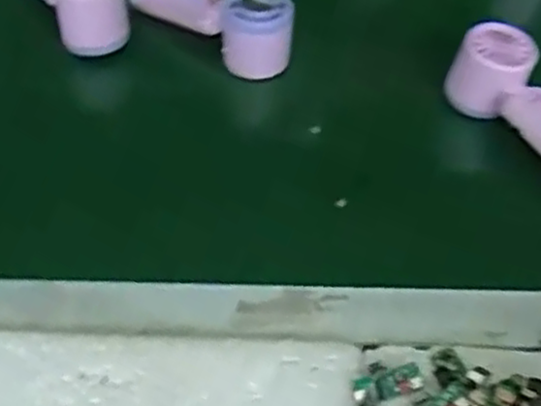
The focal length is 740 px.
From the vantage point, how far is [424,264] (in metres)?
0.636

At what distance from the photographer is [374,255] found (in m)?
0.645

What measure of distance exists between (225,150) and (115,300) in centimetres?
24.8

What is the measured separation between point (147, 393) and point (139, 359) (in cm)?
2.3

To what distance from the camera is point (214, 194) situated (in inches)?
26.31

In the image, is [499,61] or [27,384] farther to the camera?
[499,61]

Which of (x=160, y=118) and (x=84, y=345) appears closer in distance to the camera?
(x=84, y=345)

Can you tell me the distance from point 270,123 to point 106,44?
0.156 m

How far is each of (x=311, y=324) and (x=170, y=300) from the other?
0.087 metres

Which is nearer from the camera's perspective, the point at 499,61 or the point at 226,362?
the point at 226,362

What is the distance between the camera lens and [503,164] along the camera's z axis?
602 mm

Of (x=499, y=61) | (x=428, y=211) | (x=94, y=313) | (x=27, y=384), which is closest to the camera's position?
(x=27, y=384)

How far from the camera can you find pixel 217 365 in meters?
0.405

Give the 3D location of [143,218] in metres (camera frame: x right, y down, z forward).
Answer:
(-0.118, 0.014, 0.679)

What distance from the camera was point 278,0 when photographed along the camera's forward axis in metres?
0.588

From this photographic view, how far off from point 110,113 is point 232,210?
0.460ft

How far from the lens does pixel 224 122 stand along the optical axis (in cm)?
65.3

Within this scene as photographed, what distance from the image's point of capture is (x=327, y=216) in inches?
25.70

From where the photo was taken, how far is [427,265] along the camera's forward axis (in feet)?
2.085

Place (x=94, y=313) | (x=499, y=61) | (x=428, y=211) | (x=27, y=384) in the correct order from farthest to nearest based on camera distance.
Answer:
(x=428, y=211) → (x=499, y=61) → (x=94, y=313) → (x=27, y=384)

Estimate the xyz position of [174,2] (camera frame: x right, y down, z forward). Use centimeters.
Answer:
(-8.4, -17.6, 64.0)

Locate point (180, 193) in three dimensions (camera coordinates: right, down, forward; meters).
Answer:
(-0.082, -0.009, 0.669)

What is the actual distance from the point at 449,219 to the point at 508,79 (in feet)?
0.417
